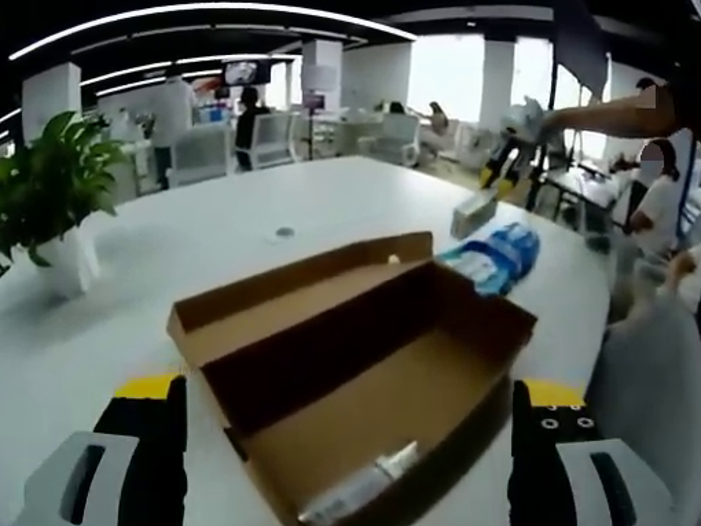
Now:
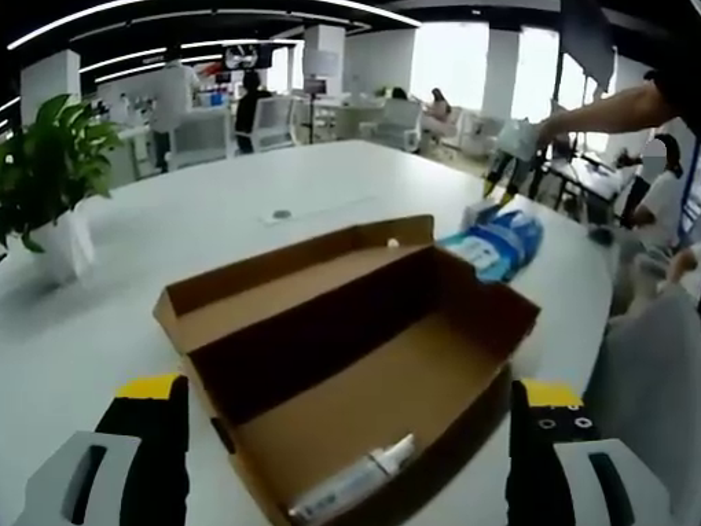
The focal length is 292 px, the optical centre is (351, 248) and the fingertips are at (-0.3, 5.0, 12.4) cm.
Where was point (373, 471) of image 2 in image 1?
[379, 477]
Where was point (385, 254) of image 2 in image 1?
[386, 270]
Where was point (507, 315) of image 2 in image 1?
[505, 326]
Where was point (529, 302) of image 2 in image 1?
[526, 313]
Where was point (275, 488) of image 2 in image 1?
[286, 494]
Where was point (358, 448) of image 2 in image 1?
[364, 455]
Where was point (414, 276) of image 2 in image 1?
[414, 291]
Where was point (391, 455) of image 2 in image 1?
[395, 462]
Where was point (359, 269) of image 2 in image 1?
[362, 285]
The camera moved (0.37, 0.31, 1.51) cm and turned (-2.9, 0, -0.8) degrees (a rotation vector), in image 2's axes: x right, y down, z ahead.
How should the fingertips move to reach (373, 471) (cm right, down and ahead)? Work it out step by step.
Match in image 1: (379, 477)
Lens distortion: too large to triangulate
Depth by eye ≈ 17.0 cm
Right of the camera ≈ 1.6 cm
Down from the camera ≈ 16.6 cm
Offset = (right, down, depth) − fingertips = (1.6, 16.6, 17.0) − (-0.3, 5.0, 12.4) = (1.9, 11.6, 4.6) cm
Between the fingers? no
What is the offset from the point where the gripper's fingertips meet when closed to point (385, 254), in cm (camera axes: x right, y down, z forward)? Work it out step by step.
Match in image 1: (386, 270)
Lens distortion: small
Corrected for the turn = (386, 270) rotated by (2.9, 0, 0.8) degrees = (386, 256)
Disparity in y = 256 − 254 = 2 px, too small to triangulate
Depth by eye ≈ 35.9 cm
Right of the camera = (x − centre x) × depth / focal length = (385 − 351) × 35.9 / 292 = 4.2 cm
Down from the camera = (y − centre y) × depth / focal length = (254 − 248) × 35.9 / 292 = 0.7 cm
Offset = (right, down, depth) − fingertips = (4.2, 0.7, 35.9) − (-0.3, 5.0, 12.4) = (4.5, -4.3, 23.5) cm
Between the fingers? no
